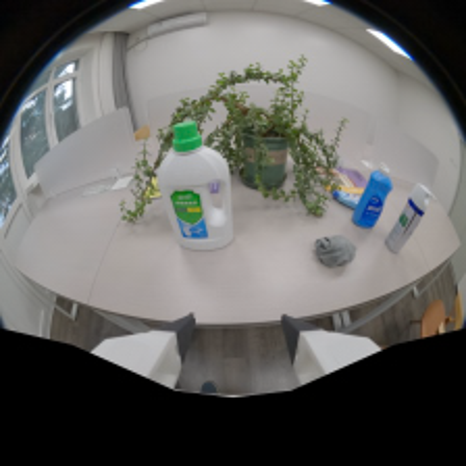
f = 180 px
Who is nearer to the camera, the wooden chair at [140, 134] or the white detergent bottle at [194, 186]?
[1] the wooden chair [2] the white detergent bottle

[2]

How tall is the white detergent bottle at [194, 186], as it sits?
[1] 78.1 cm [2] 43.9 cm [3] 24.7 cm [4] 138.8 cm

[3]

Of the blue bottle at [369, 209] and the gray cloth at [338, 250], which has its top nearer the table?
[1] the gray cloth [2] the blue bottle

[1]

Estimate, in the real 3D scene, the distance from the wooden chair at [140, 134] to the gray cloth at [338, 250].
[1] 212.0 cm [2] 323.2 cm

[1]

